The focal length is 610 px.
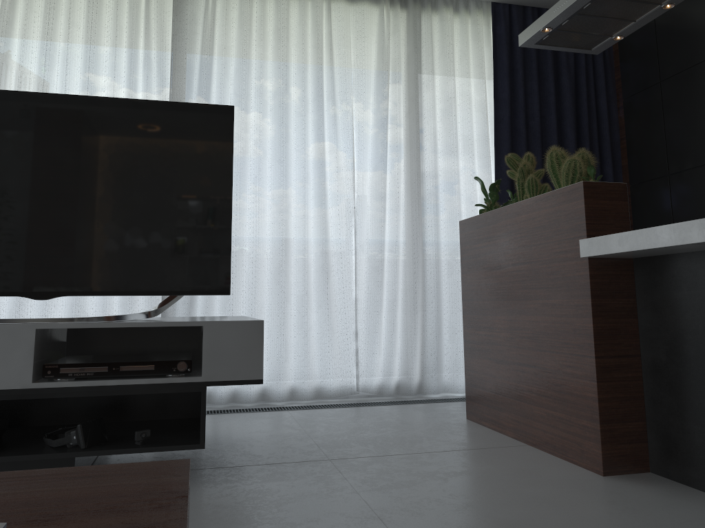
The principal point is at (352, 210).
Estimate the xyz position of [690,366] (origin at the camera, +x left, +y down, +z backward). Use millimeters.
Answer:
(-1021, 472, -1835)

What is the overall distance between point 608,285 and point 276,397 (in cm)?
204

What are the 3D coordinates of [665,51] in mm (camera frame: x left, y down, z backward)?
(-1959, -994, -3807)

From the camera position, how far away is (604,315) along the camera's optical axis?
2.03 meters

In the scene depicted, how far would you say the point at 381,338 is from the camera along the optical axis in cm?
363

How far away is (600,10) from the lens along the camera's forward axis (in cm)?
264

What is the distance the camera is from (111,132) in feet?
7.05

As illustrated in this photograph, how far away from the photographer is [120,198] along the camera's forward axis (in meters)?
2.12

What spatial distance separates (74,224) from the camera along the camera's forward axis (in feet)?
6.81

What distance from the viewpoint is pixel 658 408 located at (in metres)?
1.96

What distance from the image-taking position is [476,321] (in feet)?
9.35

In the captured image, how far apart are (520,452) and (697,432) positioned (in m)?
0.65

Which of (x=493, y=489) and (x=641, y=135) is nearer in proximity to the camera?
(x=493, y=489)

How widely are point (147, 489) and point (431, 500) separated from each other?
4.01 ft

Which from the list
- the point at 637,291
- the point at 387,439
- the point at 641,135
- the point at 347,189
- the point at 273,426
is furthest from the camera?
the point at 641,135

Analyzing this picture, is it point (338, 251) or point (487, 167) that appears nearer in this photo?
point (338, 251)

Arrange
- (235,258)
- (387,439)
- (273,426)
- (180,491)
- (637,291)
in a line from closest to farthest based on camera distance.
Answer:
(180,491)
(637,291)
(387,439)
(273,426)
(235,258)

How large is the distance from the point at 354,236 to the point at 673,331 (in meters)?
2.05

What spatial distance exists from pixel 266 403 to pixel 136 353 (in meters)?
1.31

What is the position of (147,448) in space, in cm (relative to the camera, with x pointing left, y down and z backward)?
(62, 72, -184)

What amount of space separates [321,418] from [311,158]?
154 centimetres

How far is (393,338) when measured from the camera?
11.9ft

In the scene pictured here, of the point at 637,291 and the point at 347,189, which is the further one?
the point at 347,189
